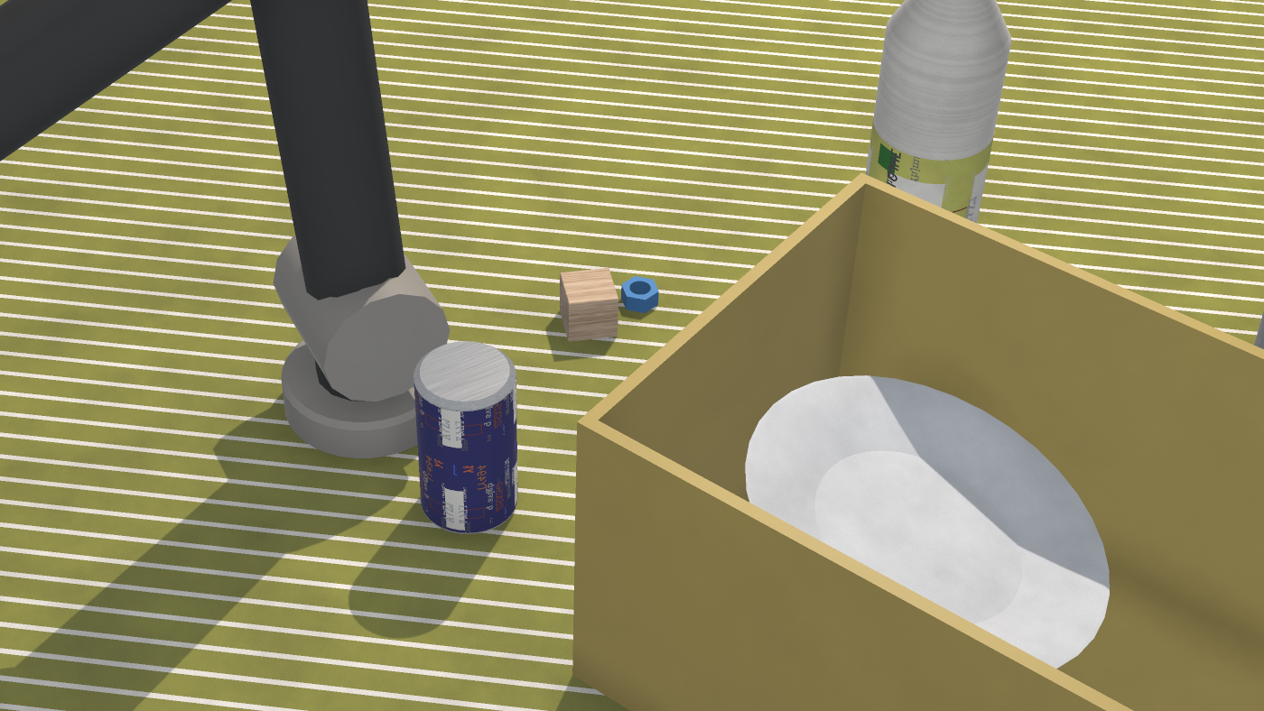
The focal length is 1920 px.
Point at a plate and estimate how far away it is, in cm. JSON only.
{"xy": [936, 506], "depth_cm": 119.3}
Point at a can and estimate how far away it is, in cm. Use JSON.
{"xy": [467, 436], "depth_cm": 123.1}
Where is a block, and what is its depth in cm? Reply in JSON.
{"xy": [589, 304], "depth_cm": 142.6}
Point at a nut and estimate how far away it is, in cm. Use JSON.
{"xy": [639, 294], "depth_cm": 149.1}
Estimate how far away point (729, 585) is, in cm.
105.7
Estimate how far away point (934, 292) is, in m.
1.253
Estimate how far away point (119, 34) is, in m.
1.073
